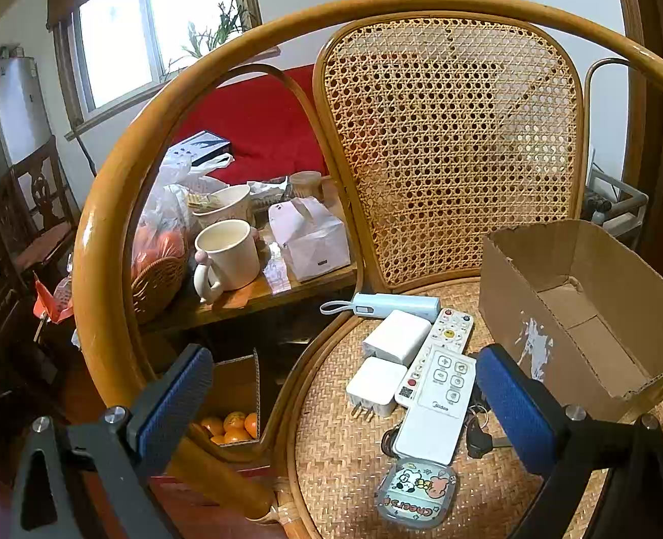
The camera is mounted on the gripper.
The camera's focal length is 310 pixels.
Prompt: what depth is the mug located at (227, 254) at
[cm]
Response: 47.8

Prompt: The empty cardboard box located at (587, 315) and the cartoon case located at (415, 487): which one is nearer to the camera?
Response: cartoon case

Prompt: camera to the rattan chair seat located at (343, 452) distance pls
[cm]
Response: 25.5

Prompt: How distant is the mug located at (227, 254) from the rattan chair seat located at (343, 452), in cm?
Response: 34.3

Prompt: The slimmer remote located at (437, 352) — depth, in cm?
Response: 27.6

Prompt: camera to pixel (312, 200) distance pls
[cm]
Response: 58.0

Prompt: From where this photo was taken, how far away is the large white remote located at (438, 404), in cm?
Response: 24.3

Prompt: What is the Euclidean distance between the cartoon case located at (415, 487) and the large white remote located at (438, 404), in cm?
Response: 8.0

